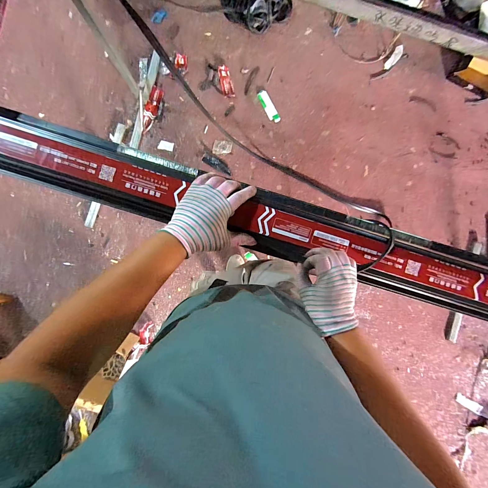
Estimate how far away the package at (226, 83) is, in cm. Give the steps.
Opposite edges: (221, 65), (229, 97)
Physical size: about 18.4 cm
Size in pixels = sqrt((229 - 221)^2 + (97 - 65)^2) = 33 px
Focal length: about 250 px
Distance = focal length * physical size / size in pixels = 250 * 18.4 / 33 = 139.4 cm
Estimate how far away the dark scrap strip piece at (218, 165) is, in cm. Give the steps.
Opposite edges: (202, 156), (231, 174)
Physical size: about 19.2 cm
Size in pixels = sqrt((231 - 202)^2 + (174 - 156)^2) = 34 px
Distance = focal length * physical size / size in pixels = 250 * 19.2 / 34 = 141.2 cm
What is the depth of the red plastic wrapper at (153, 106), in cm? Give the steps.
Opposite edges: (154, 85), (147, 131)
Physical size: about 25.9 cm
Size in pixels = sqrt((154 - 147)^2 + (131 - 85)^2) = 47 px
Distance = focal length * physical size / size in pixels = 250 * 25.9 / 47 = 137.8 cm
